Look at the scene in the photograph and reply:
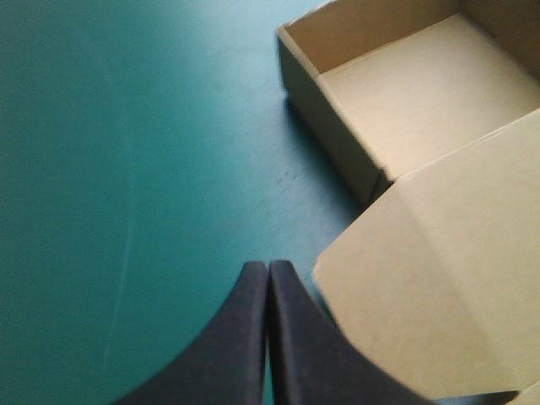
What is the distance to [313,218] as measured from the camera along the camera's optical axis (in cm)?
42.4

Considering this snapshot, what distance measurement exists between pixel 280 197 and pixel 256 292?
0.342 m

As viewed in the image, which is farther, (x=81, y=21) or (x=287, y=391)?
(x=81, y=21)

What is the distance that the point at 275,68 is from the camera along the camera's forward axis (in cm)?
51.9

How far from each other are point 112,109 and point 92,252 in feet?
0.598

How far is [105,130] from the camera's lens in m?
0.499

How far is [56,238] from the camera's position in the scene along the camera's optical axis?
0.439m

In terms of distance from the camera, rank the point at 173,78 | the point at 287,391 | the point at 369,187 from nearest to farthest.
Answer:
the point at 287,391, the point at 369,187, the point at 173,78

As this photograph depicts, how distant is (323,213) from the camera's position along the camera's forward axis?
1.393 feet

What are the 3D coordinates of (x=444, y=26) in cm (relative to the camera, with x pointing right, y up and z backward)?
(21.8, 19.1, -51.8)

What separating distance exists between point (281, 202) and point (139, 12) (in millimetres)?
357

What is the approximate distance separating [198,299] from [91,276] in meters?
0.113

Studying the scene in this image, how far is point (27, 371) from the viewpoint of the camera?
0.381 meters

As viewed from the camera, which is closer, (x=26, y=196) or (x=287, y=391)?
(x=287, y=391)

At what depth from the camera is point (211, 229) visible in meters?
0.428

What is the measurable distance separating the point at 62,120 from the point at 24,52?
0.142 metres

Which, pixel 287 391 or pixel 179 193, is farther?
pixel 179 193

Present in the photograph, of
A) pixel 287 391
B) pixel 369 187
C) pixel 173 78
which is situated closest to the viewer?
pixel 287 391

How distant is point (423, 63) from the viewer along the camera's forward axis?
0.495 metres

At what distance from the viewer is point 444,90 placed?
18.71 inches

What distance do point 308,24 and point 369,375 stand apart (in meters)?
0.412

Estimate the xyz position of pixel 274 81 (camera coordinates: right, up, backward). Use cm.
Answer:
(1.0, 12.3, -51.0)

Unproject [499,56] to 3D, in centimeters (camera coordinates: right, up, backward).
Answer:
(27.0, 14.5, -49.0)
